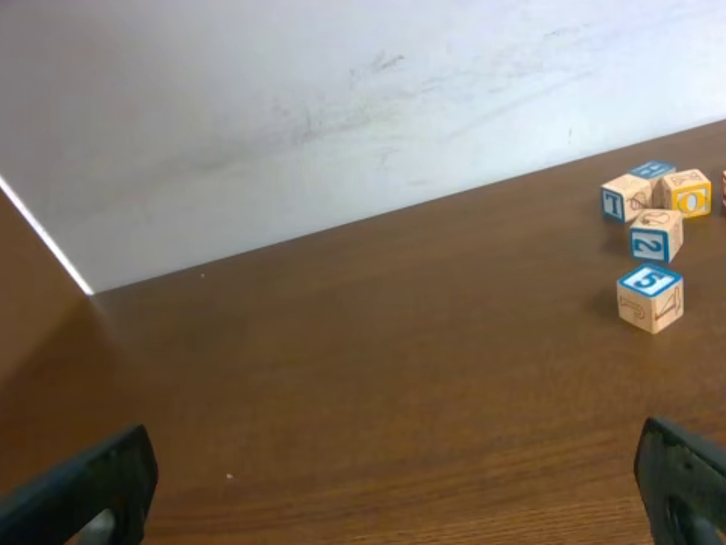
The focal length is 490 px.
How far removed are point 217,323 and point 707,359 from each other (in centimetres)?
44.8

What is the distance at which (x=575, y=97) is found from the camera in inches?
21.51

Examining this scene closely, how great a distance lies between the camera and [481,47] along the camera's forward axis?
530mm

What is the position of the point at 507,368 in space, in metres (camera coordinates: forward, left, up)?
(0.334, -0.100, -0.067)

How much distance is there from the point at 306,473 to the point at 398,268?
238 mm

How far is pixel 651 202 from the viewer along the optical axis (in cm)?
42.7

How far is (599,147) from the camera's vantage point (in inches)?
22.53

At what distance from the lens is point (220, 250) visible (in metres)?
0.697

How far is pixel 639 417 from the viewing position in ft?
0.874

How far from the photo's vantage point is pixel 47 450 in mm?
451

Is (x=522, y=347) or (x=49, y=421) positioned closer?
(x=522, y=347)

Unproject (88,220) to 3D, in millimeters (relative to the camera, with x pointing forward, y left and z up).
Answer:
(692, 371, 71)

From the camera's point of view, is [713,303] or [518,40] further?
[518,40]

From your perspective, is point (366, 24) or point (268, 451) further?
point (366, 24)

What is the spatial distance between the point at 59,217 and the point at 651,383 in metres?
0.728

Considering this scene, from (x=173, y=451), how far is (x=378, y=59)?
44.0 cm

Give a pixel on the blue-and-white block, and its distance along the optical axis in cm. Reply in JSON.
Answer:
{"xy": [652, 297], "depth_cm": 29.9}

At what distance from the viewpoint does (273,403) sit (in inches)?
15.48
